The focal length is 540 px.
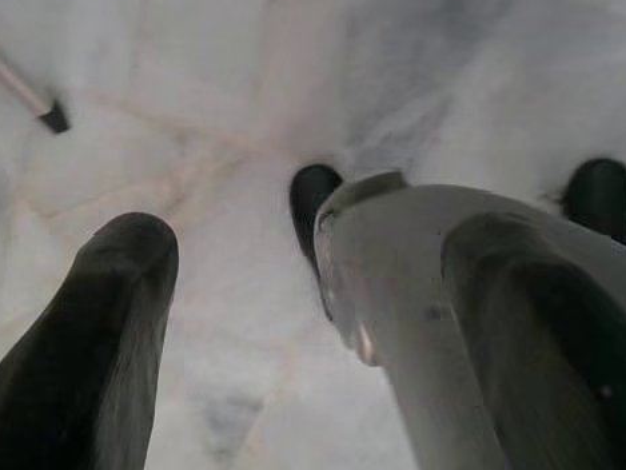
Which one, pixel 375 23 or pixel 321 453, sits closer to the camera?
pixel 375 23

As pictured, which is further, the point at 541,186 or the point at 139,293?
the point at 541,186

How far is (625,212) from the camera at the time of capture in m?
0.59

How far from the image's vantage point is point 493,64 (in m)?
0.56

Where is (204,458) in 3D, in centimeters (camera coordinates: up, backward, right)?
(-27.0, -64.6, -13.1)

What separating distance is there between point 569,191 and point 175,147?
1.412ft

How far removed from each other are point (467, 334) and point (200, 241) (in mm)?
522

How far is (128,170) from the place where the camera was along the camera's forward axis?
0.59 metres

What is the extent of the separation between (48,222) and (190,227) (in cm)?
16.9

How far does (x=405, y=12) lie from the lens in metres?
0.56

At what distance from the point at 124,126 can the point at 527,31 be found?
43.9 cm

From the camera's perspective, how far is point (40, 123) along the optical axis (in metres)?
0.58

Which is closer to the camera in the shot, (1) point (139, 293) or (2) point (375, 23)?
(1) point (139, 293)

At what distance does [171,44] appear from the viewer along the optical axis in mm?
567

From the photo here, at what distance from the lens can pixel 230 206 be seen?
59.2 centimetres

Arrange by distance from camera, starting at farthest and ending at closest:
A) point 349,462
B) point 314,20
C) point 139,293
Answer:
point 349,462
point 314,20
point 139,293

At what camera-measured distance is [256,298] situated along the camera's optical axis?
1.985 feet

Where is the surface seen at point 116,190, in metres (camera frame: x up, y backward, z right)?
(0.050, -0.595, -0.223)

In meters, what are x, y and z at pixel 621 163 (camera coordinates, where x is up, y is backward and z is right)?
(0.075, -0.581, 0.321)

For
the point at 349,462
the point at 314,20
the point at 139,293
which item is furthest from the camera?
the point at 349,462

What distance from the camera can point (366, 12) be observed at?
0.56 metres

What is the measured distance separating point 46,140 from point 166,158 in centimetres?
14.0

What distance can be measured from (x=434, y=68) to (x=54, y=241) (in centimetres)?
46.6
